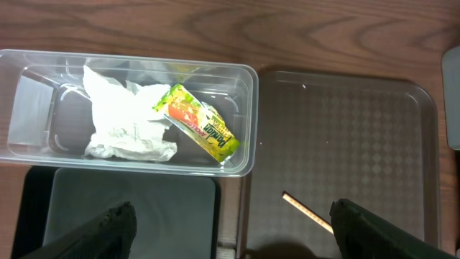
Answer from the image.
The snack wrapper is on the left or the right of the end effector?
Left.

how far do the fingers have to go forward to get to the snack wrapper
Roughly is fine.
256 millimetres.

